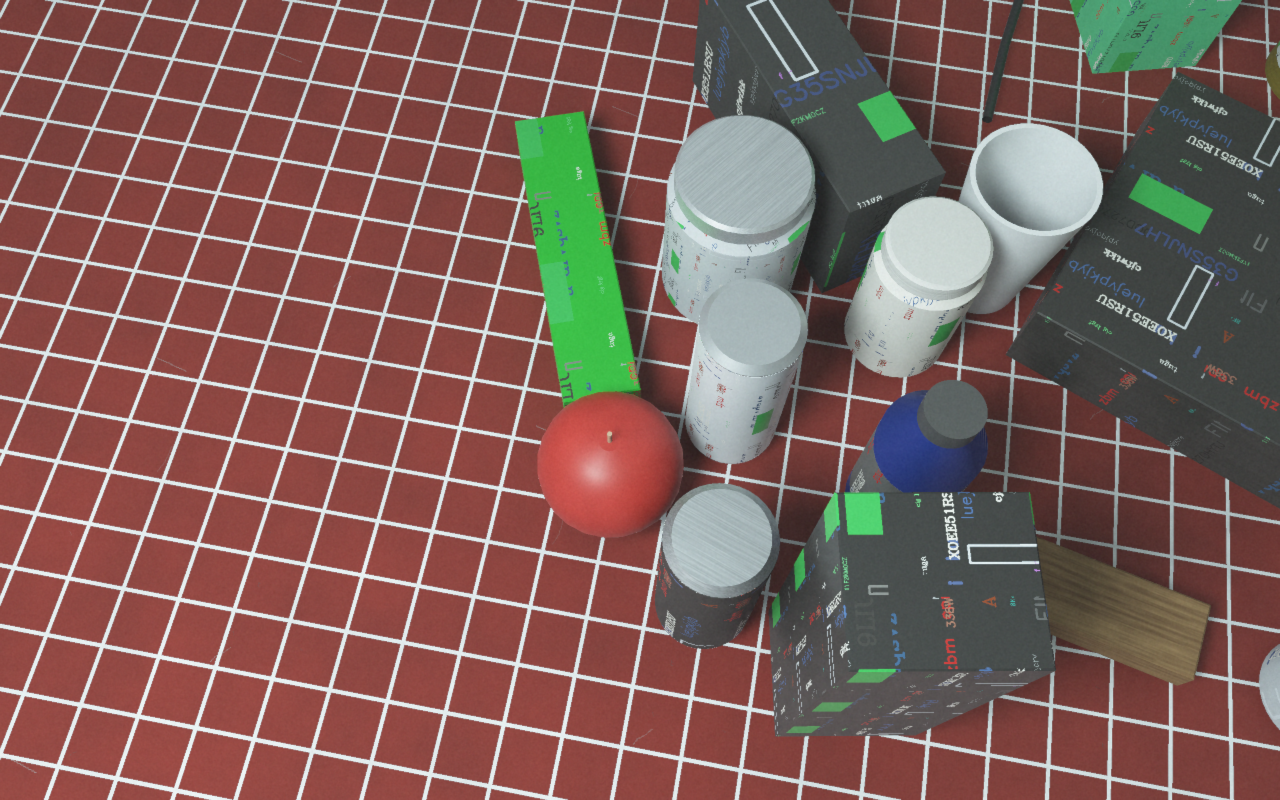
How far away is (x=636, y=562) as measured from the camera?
0.638 m

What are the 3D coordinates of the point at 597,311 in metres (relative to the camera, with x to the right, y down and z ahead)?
(-0.025, -0.051, 0.656)

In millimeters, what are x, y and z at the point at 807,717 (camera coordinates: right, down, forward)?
(78, 148, 527)

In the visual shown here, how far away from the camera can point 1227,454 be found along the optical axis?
2.104ft

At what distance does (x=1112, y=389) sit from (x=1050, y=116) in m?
0.211

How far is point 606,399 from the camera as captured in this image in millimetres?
604

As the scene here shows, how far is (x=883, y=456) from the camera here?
1.852 feet

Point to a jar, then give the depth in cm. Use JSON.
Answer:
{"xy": [918, 285], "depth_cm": 58.2}

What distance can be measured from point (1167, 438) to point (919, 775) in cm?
24.7

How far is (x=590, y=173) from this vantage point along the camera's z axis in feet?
2.271

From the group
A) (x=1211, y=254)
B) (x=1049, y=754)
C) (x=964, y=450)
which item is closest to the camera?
(x=964, y=450)

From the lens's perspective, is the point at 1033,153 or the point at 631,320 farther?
the point at 631,320

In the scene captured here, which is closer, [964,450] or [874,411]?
[964,450]

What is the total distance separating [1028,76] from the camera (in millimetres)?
771

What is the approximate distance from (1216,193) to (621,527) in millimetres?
404

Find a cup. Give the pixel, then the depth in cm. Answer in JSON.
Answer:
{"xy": [1031, 197], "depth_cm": 66.3}

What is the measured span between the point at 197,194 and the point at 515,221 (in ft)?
0.673

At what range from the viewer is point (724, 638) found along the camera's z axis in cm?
59.6

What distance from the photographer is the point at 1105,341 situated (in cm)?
63.0
